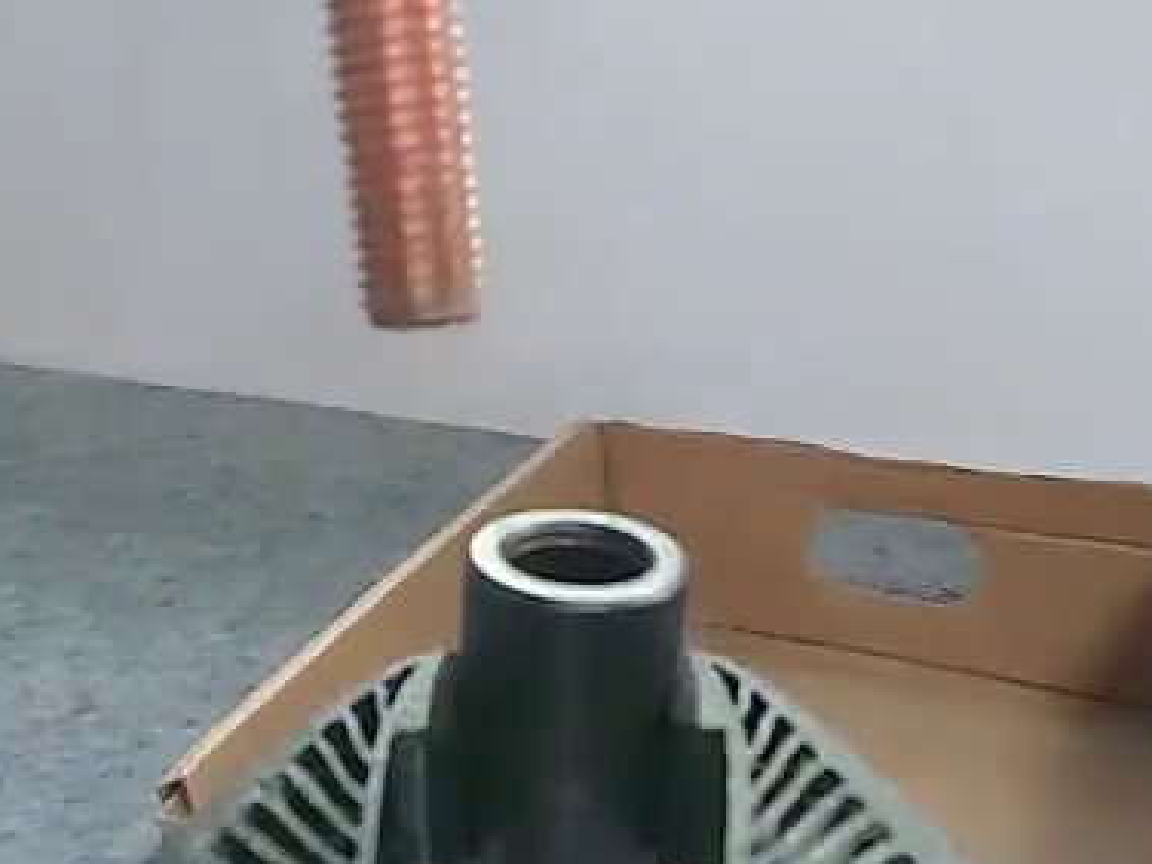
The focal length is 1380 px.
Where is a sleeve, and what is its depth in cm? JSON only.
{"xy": [571, 727], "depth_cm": 11.2}
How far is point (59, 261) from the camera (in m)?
0.616
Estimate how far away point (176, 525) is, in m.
0.491
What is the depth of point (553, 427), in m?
0.560
